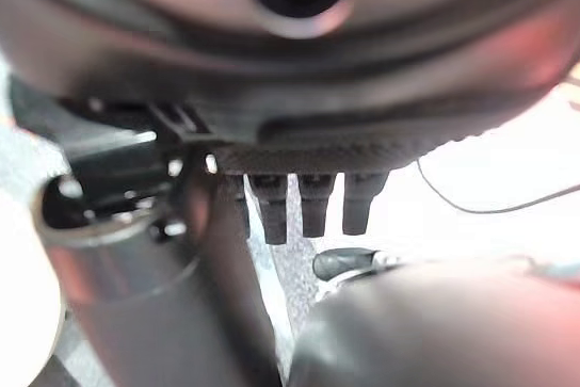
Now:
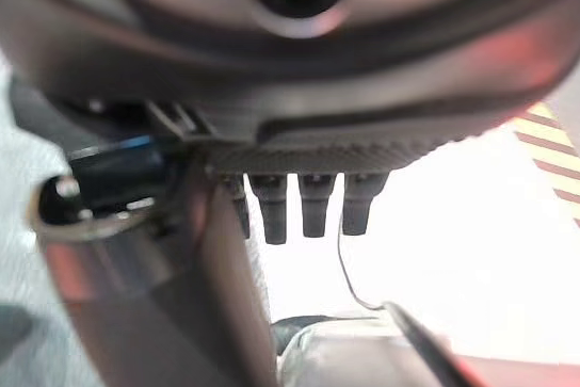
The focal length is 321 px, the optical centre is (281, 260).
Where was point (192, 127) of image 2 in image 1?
on the gripper
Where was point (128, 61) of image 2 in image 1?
on the gripper
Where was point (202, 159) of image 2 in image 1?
on the gripper
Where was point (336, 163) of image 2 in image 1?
on the gripper
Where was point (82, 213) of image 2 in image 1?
on the gripper
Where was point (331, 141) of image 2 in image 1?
on the gripper
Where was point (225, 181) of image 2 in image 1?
on the gripper
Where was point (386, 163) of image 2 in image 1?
on the gripper
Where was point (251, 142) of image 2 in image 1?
on the gripper
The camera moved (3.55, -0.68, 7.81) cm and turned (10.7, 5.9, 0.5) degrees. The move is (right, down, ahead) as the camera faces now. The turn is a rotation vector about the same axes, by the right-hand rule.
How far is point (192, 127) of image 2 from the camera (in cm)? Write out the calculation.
Match in image 1: it moves with the camera, so can't triangulate
Estimated depth: about 5.3 cm
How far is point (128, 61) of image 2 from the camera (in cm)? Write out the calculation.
Match in image 1: it moves with the camera, so can't triangulate
Estimated depth: about 4.2 cm
